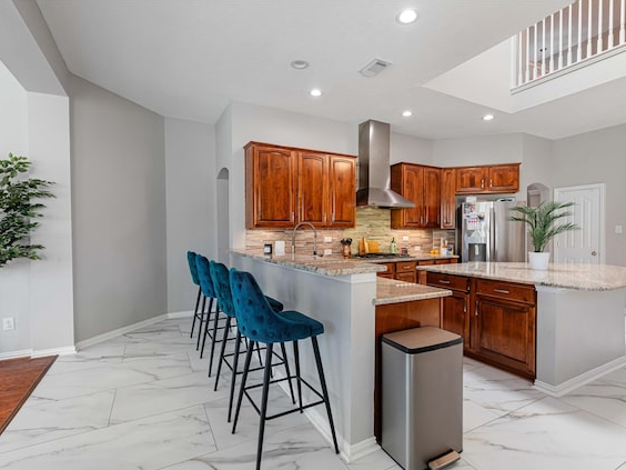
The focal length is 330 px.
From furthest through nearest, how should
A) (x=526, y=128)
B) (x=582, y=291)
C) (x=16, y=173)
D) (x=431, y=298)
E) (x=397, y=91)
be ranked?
1. (x=526, y=128)
2. (x=397, y=91)
3. (x=16, y=173)
4. (x=582, y=291)
5. (x=431, y=298)

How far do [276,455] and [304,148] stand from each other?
360 cm

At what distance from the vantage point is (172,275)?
4.91m

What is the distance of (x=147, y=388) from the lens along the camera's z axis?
2.74m

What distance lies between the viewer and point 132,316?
171 inches

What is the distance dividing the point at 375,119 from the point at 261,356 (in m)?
3.60

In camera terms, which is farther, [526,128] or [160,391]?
[526,128]

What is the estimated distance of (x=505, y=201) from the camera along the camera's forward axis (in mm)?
5152

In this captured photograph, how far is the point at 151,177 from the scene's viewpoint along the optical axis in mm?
4583

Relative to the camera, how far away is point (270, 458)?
187 centimetres

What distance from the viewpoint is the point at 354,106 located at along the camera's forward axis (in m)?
4.31

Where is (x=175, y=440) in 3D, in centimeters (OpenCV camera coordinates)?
(-85, 128, 206)

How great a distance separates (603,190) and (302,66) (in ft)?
17.4

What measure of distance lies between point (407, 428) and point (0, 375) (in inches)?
140

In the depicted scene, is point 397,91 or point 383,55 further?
point 397,91

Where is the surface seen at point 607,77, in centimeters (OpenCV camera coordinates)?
(330, -176, 359)

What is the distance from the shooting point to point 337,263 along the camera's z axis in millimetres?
2078

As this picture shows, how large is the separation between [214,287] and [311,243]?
6.92 ft

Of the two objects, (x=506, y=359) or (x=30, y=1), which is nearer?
(x=30, y=1)

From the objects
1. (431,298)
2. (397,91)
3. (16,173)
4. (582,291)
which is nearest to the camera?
(431,298)

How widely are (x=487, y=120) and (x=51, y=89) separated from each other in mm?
5432

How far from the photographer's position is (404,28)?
8.63 ft

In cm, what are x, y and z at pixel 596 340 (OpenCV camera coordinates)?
(248, 92, 280)
